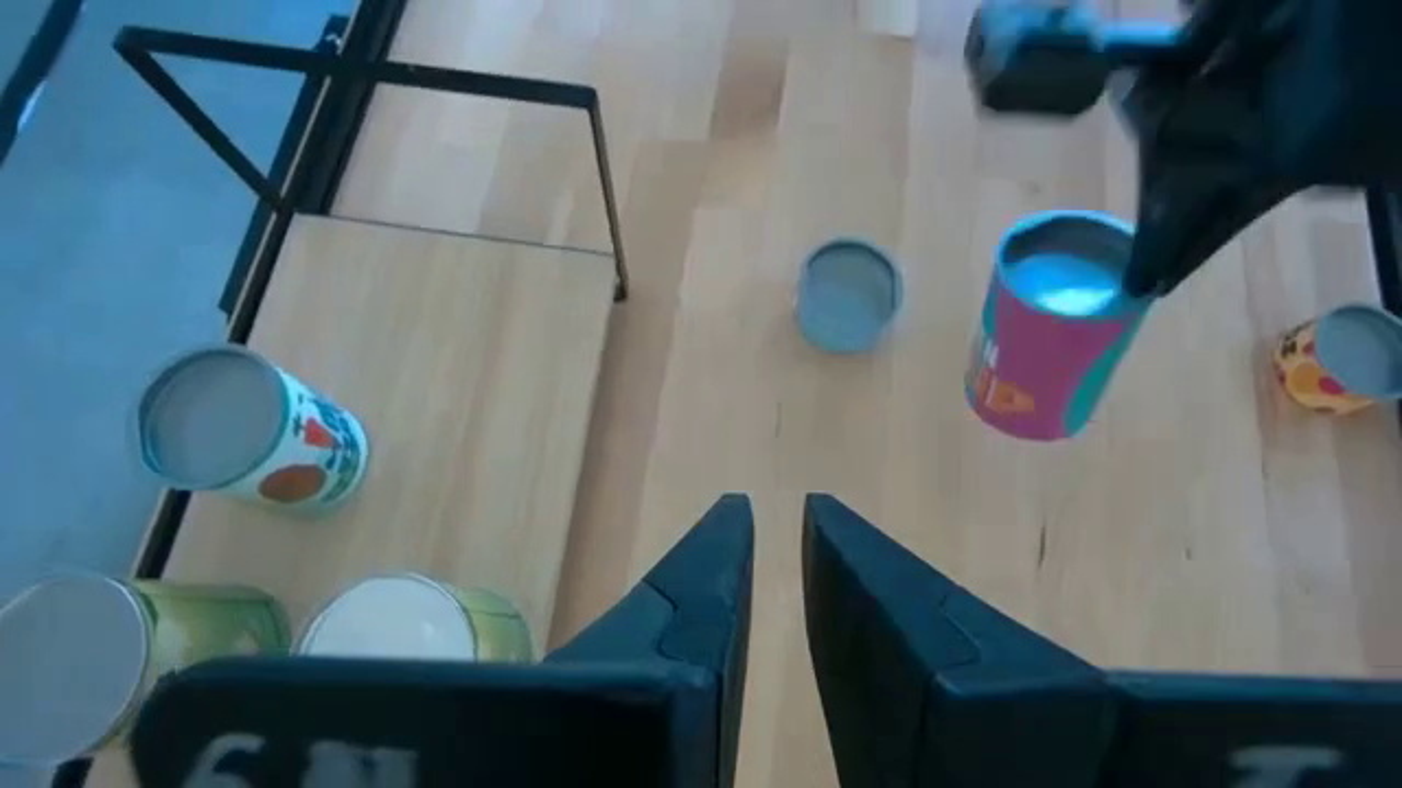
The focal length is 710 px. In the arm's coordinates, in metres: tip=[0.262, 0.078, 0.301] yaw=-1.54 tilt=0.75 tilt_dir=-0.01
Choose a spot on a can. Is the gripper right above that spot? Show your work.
Can: pixel (246, 436)
Where the gripper would land: (709, 653)
Error right in the picture ~ -0.202 m
Error up in the picture ~ 0.079 m
Picture right, in the arm's axes = (cos(yaw), sin(yaw)) = (cos(-1.54), sin(-1.54)) = (0.031, -1.000)
Picture up, in the arm's axes = (-sin(yaw), cos(yaw)) = (1.000, 0.031)
Move = error right * picture right + error up * picture up = -0.202 * (0.031, -1.000) + 0.079 * (1.000, 0.031) = (0.073, 0.204) m
Goal = tip + move = (0.262, 0.078) + (0.073, 0.204) = (0.335, 0.282) m
Length of the move = sqrt(0.073**2 + 0.204**2) = 0.217 m
Lined up (within 0.02 m)? 0.217 >= 0.02, so no
